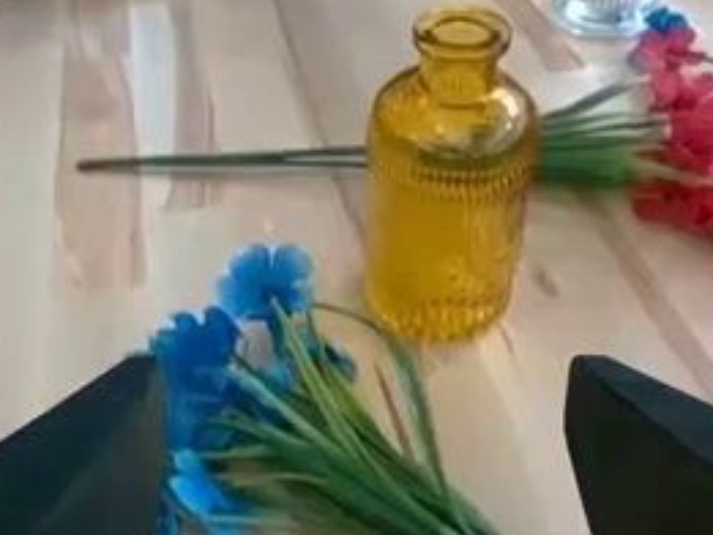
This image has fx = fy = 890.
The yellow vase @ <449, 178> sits 0.319 m from the camera.
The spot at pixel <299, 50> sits 0.543 m from the camera.
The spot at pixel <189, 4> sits 0.591 m from the camera.
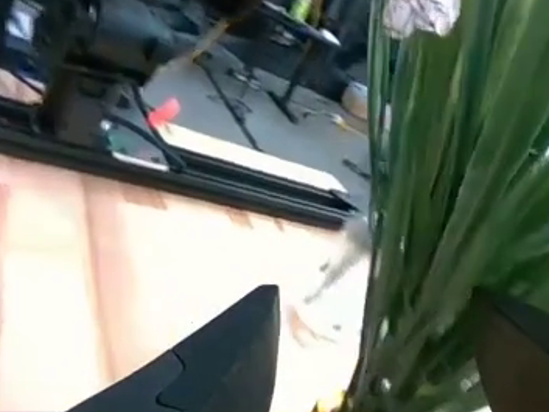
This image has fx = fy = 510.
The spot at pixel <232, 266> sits 0.447 m from the camera.
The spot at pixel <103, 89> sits 0.445 m from the camera.
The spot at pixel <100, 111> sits 0.452 m from the camera.
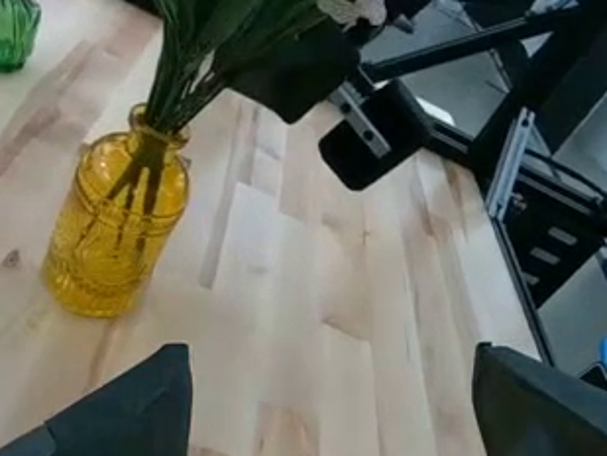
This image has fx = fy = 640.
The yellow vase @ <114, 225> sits 0.336 m from the camera.
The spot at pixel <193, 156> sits 0.573 m from the camera.
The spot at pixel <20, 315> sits 0.359 m from the camera.
